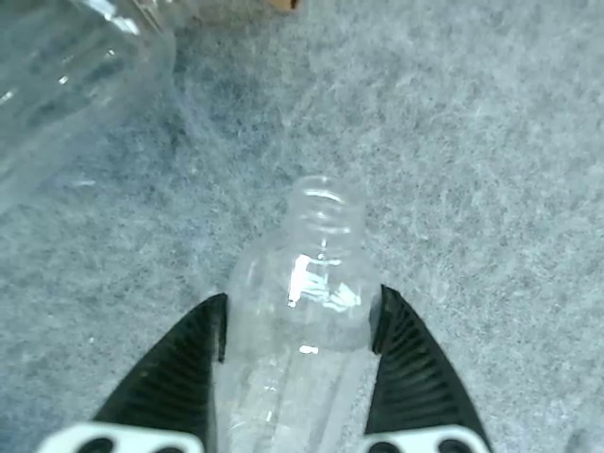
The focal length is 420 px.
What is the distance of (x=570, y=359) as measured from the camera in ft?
0.653

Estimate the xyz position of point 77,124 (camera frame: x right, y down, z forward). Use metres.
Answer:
(-0.082, -0.036, 0.148)

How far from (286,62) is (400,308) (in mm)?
99

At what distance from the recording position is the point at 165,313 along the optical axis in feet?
0.532

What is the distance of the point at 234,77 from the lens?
155 mm

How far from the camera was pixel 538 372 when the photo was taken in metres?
0.197

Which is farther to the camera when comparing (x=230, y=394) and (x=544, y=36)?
(x=544, y=36)

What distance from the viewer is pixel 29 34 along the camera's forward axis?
142 millimetres

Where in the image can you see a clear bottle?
(304,274)

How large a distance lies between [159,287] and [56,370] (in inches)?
1.88

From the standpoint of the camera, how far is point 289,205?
6.50 inches

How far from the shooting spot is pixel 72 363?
158mm

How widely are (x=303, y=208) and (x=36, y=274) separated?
98 millimetres

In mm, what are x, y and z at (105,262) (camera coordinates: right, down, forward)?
(-76, 13, 156)

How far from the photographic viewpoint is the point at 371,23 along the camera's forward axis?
162mm

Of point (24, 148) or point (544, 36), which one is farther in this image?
point (544, 36)

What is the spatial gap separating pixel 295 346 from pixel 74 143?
4.13 inches

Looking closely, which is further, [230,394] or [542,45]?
[542,45]
